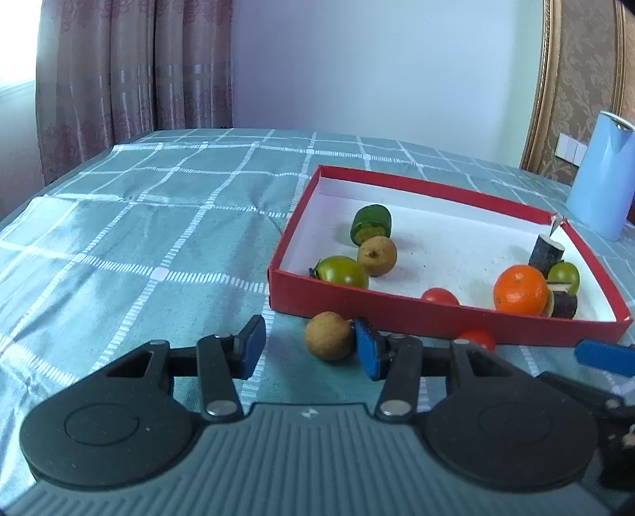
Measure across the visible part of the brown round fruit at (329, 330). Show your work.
Physical size ≈ 2.7 cm
Edges: (329, 311), (329, 362)
Apparent size = 362 - 311 = 51 px
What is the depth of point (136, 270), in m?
0.20
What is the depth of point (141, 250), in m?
0.22
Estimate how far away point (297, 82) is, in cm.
105.1
